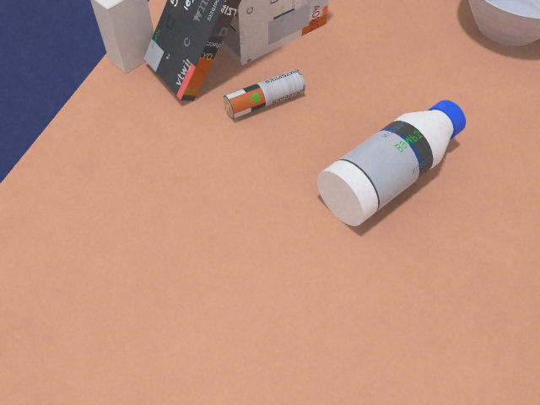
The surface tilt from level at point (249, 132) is 0 degrees.
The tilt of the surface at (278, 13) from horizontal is 90 degrees.
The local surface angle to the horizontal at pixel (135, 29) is 90 degrees.
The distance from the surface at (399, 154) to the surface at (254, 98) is 0.138 metres.
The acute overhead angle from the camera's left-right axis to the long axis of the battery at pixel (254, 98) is 28 degrees.
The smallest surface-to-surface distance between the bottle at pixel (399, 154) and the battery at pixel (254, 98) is 0.086 metres.
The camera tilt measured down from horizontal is 56 degrees.
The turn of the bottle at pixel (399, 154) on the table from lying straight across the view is 40 degrees.
